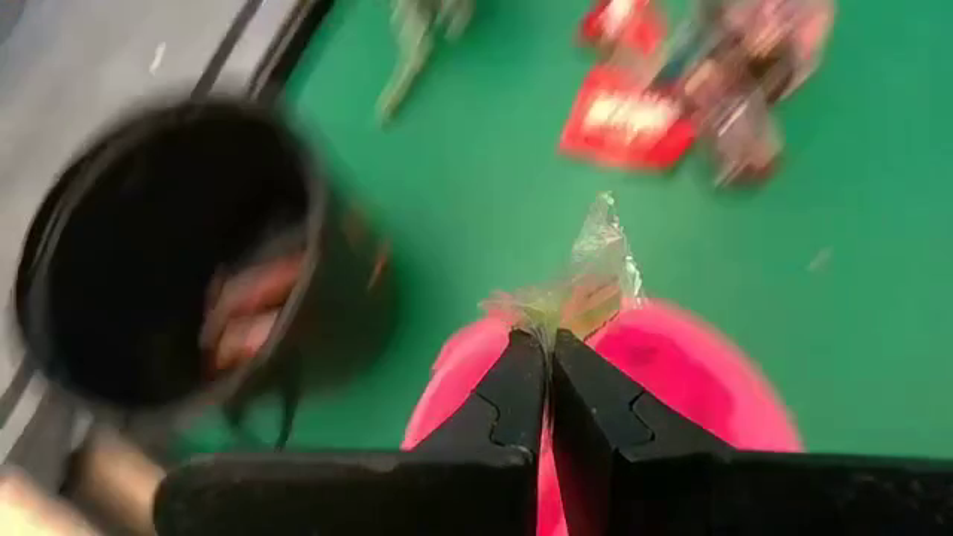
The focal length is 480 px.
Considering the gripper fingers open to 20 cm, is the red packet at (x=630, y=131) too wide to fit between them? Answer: No
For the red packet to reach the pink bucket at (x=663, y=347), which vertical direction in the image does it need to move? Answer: Down
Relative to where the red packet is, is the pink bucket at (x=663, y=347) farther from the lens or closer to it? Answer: Closer
